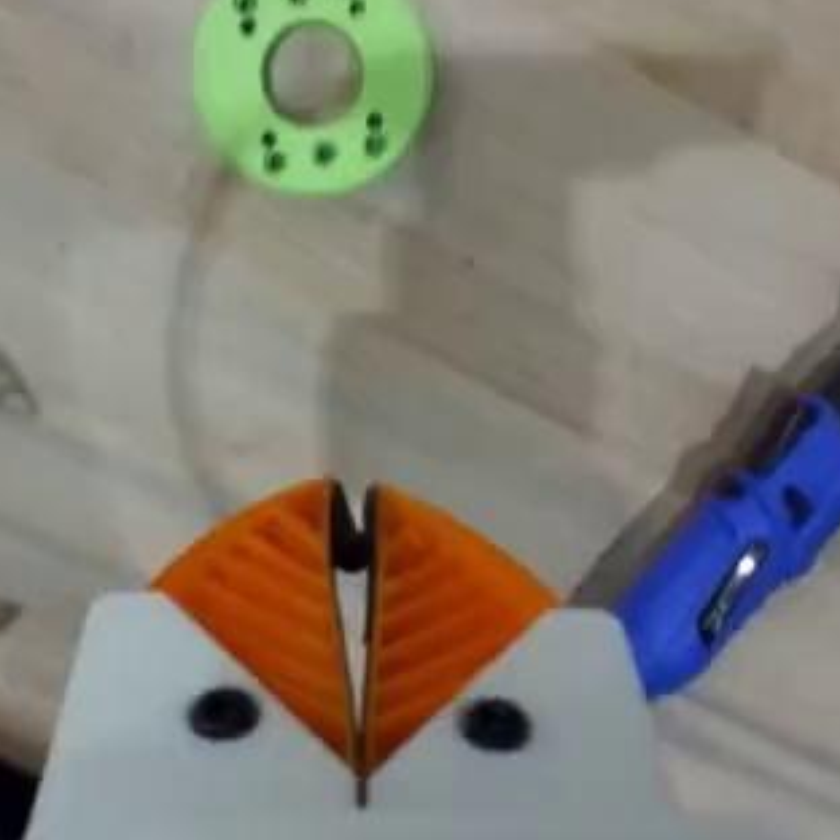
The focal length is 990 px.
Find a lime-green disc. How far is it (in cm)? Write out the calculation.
Location: (327, 157)
Edges: (195, 88), (429, 88)
Span in pixels = 429 − 195 = 234 px
True span ≈ 8.6 cm
Distance from the camera = focal length × true span ÷ span in pixels = 990 × 8.6 ÷ 234 = 36.4 cm
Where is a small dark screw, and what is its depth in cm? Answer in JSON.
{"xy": [224, 712], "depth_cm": 14.0}
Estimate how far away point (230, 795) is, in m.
0.126
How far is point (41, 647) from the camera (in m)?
0.458
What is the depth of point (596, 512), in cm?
43.3
